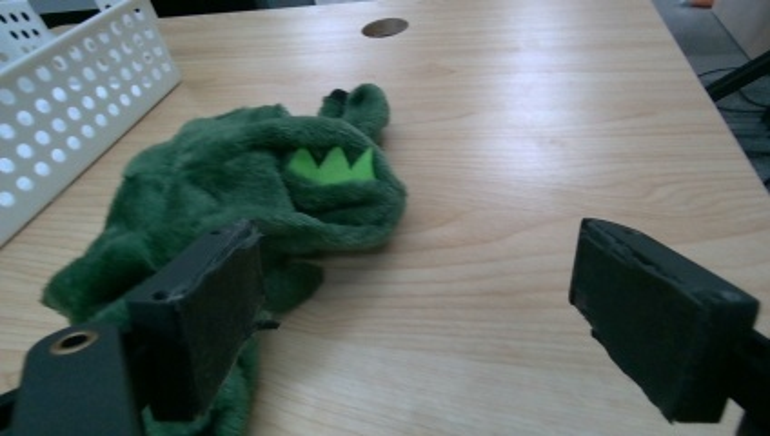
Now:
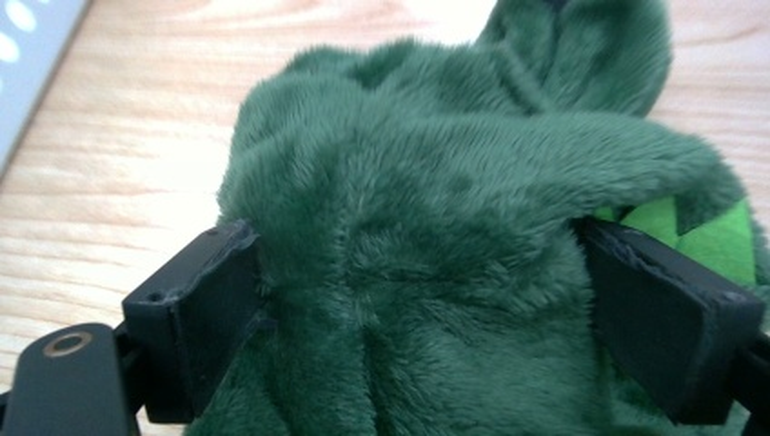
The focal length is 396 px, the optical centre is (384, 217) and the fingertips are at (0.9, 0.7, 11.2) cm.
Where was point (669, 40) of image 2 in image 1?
[382, 105]
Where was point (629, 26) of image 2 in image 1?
[363, 106]
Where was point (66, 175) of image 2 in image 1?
[94, 188]
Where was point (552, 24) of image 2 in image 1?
[340, 111]
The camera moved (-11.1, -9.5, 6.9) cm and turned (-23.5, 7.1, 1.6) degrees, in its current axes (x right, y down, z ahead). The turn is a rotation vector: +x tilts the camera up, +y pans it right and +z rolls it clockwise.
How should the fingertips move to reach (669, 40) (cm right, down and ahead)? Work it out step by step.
Same point in image 1: (382, 105)
Lens distortion: small
Corrected for the turn = (382, 105) rotated by (23.5, -7.1, -1.6) degrees = (319, -109)
Disparity in x = 319 − 669 = -350 px
Pixels from centre = 319 − 384 = -65 px
Depth = (focal length × move right − pixels from centre × move ahead) / disparity = (396 × (-11.1) − (-65) × 6.9) / (-350) = (-4395.6 − (-448.5)) / (-350) = -3947.1 / (-350) = 11.3 cm
Right of the camera = (x − centre x) × depth / focal length = (669 − 384) × 11.3 / 396 = 8.1 cm
Down from the camera = (y − centre y) × depth / focal length = (40 − 217) × 11.3 / 396 = -5.1 cm
From the fingertips = (right, down, depth) − fingertips = (8.1, -5.1, 11.3) − (0.9, 0.7, 11.2) = (7.2, -5.8, 0.1) cm
If I closed now, would that point be between the fingertips? no
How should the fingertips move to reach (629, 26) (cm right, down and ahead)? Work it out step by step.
Same point in image 1: (363, 106)
Lens distortion: small
Corrected for the turn = (363, 106) rotated by (23.5, -7.1, -1.6) degrees = (294, -108)
Disparity in x = 294 − 629 = -335 px
Pixels from centre = 294 − 384 = -90 px
Depth = (focal length × move right − pixels from centre × move ahead) / disparity = (396 × (-11.1) − (-90) × 6.9) / (-335) = (-4395.6 − (-621)) / (-335) = -3774.6 / (-335) = 11.3 cm
Right of the camera = (x − centre x) × depth / focal length = (629 − 384) × 11.3 / 396 = 7.0 cm
Down from the camera = (y − centre y) × depth / focal length = (26 − 217) × 11.3 / 396 = -5.5 cm
From the fingertips = (right, down, depth) − fingertips = (7.0, -5.5, 11.3) − (0.9, 0.7, 11.2) = (6.1, -6.2, 0.1) cm
If I closed now, would that point be between the fingertips? no
